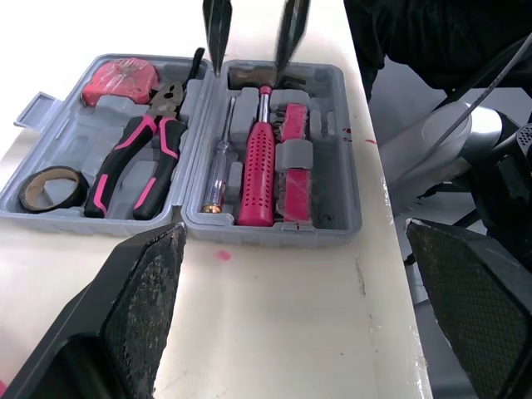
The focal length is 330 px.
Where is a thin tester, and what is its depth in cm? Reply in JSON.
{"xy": [219, 170], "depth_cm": 24.0}
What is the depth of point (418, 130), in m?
0.408
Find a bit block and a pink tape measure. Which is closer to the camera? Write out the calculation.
Bit block: at (291, 158), depth ~ 24.5 cm
Pink tape measure: at (120, 81), depth ~ 29.4 cm
Compare the depths: 24.5 < 29.4
Closer to the camera: bit block
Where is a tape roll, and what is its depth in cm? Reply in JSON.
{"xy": [53, 187], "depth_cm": 21.9}
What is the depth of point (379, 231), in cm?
23.1
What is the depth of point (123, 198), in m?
0.219
